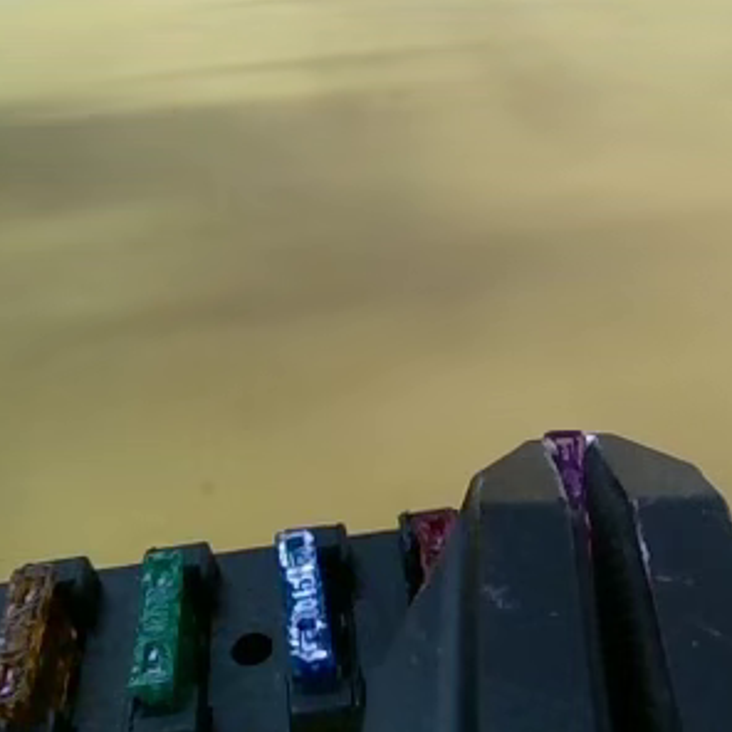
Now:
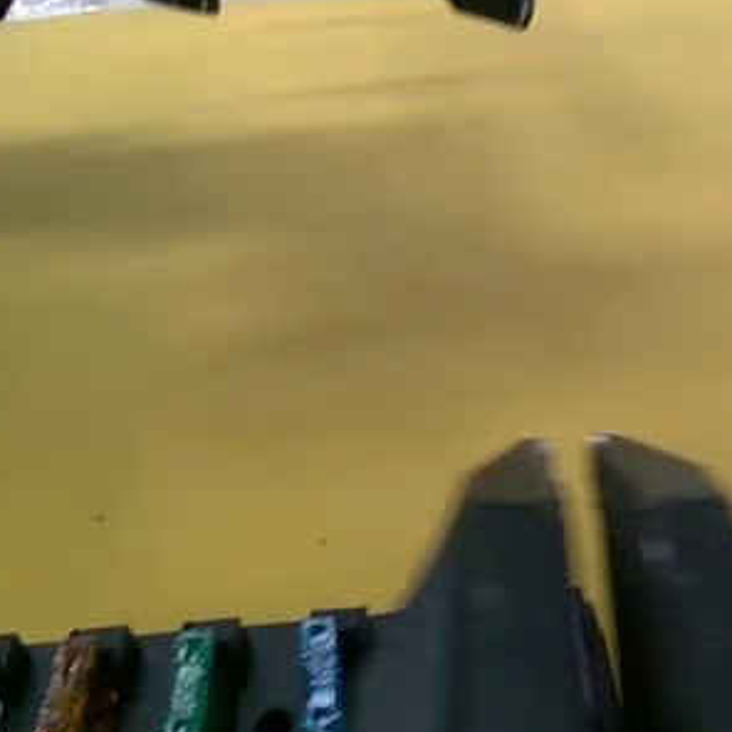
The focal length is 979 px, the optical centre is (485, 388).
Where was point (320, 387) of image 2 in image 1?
[227, 349]
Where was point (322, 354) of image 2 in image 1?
[232, 317]
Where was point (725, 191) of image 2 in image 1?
[649, 158]
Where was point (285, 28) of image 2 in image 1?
[210, 5]
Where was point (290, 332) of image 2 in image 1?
[199, 296]
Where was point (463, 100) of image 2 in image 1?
[389, 72]
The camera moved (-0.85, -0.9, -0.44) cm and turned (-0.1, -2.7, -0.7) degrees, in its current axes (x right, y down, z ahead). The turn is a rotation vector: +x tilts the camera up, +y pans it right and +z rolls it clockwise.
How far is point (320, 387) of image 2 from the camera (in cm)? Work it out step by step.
In image 1: (227, 349)
Lens distortion: small
With the camera's turn undone = (227, 349) rotated by (0.1, 2.7, 0.7) degrees = (276, 345)
Disparity in x = 276 - 320 = -44 px
Pixels from centre = 276 - 485 = -209 px
Depth = (focal length · move right - pixels from centre · move ahead) / disparity = (979 · (-0.85) - (-209) · (-0.44)) / (-44) = (-832.15 - 91.96) / (-44) = -924.11 / (-44) = 21.0 cm
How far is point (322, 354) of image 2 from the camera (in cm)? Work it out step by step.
In image 1: (232, 317)
Lens distortion: small
With the camera's turn undone = (232, 317) rotated by (0.1, 2.7, 0.7) degrees = (282, 313)
Disparity in y = 313 - 354 = -41 px
Pixels from centre = 313 - 388 = -75 px
Depth = (focal length · move down - pixels from centre · move ahead) / disparity = (979 · (-0.9) - (-75) · (-0.44)) / (-41) = (-881.1 - 33) / (-41) = -914.1 / (-41) = 22.3 cm
